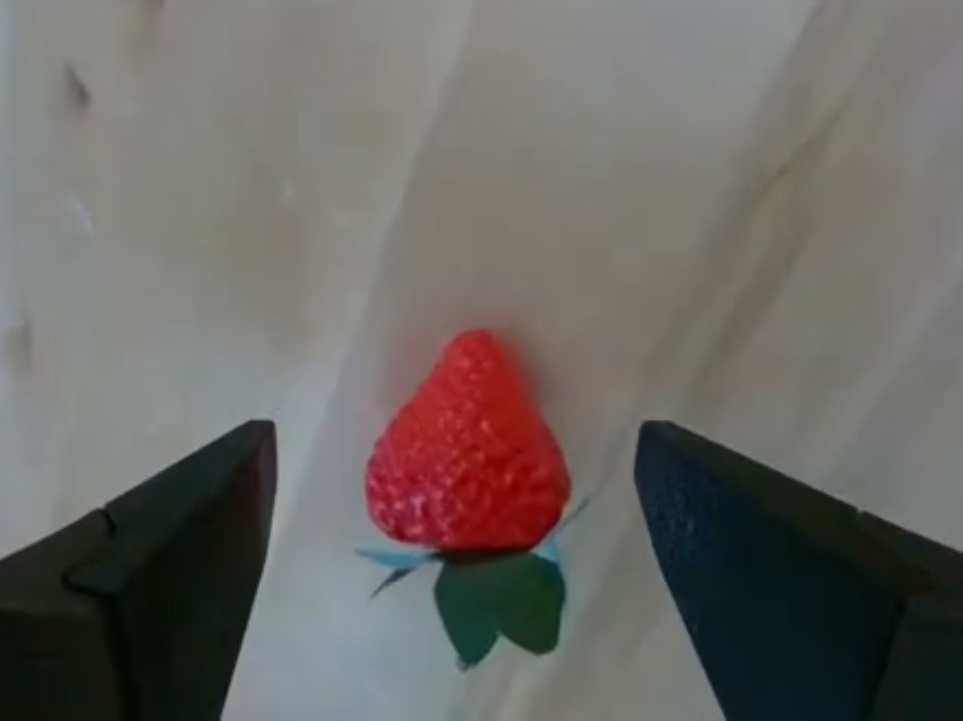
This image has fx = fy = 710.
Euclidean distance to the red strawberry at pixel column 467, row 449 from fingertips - 1.0 centimeters
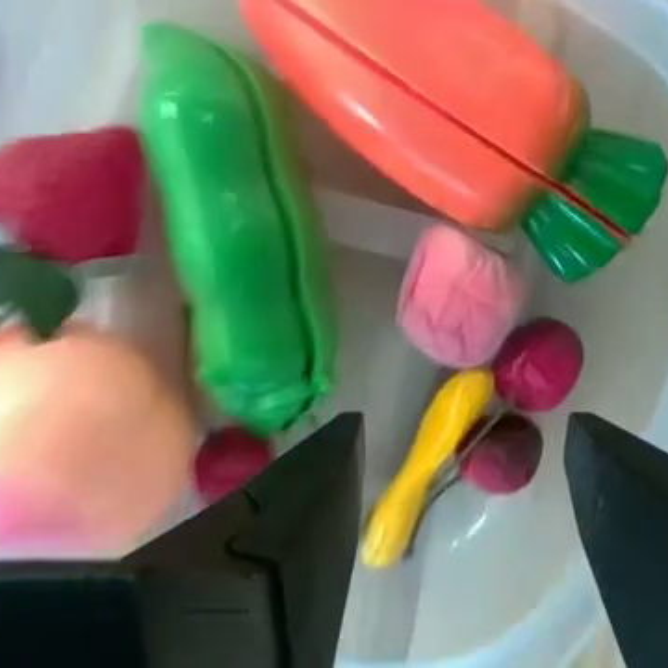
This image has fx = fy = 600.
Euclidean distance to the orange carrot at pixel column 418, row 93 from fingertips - 6.3 centimeters
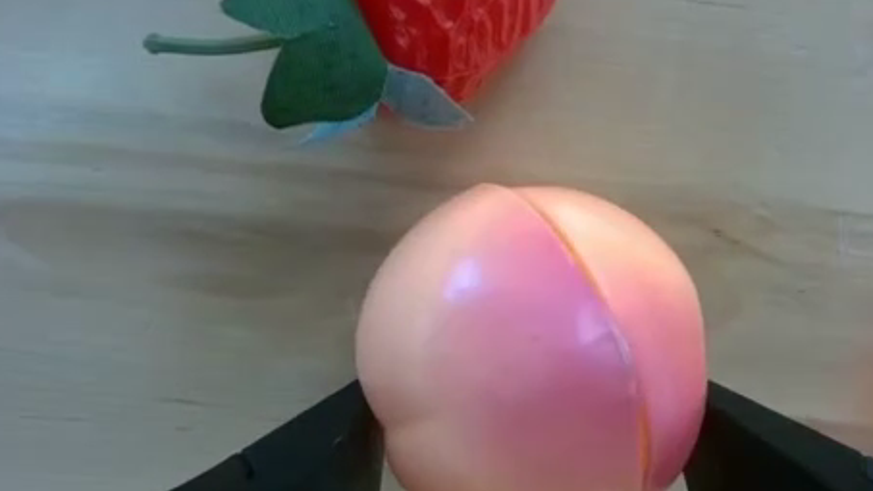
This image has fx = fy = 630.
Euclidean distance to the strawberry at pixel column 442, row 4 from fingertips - 6.7 centimeters
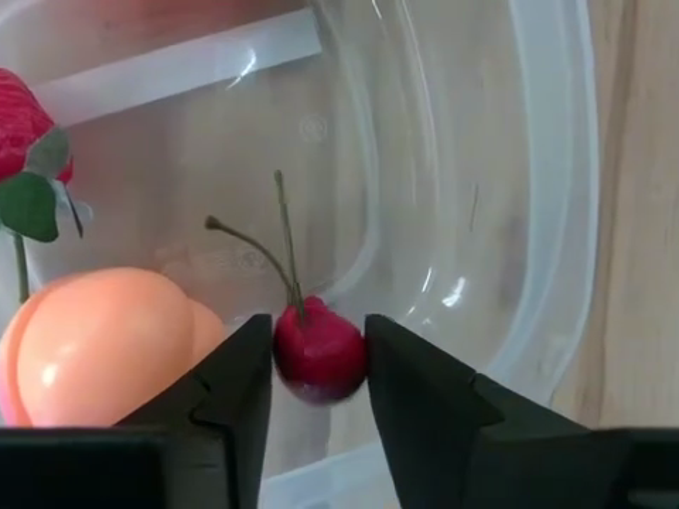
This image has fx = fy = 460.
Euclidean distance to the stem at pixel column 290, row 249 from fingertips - 3.4 centimeters
